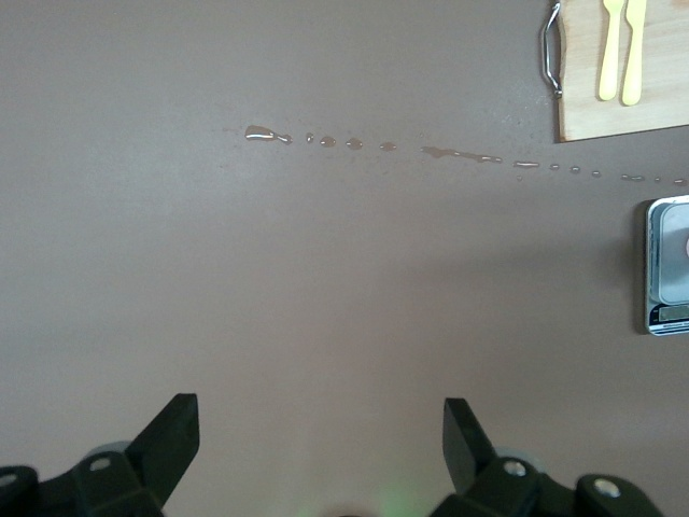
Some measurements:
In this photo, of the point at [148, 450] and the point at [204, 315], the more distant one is the point at [204, 315].
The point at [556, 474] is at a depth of 68 centimeters.
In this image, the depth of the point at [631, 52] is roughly 54 centimeters.
